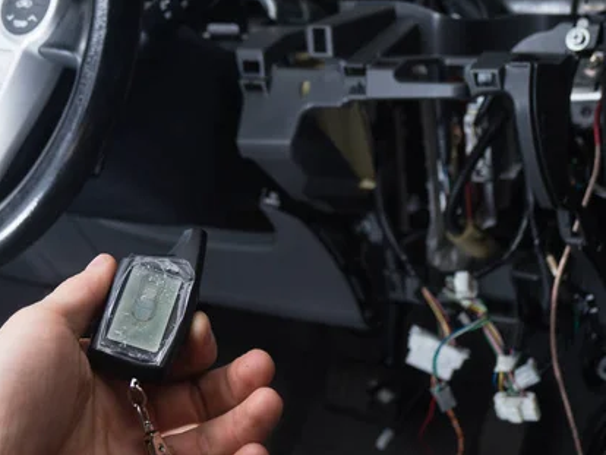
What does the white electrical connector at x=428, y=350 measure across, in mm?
The white electrical connector at x=428, y=350 is roughly 32 mm across.
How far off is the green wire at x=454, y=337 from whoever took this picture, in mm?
Looking through the camera, the green wire at x=454, y=337 is about 1303 mm away.
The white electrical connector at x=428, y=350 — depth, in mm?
The distance from the camera to the white electrical connector at x=428, y=350 is 1315 mm.
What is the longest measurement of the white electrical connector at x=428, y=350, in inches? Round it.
At full length, the white electrical connector at x=428, y=350 measures close to 2 in.
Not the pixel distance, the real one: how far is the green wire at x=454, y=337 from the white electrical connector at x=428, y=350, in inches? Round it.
The real-world distance between the green wire at x=454, y=337 and the white electrical connector at x=428, y=350 is approximately 1 in.
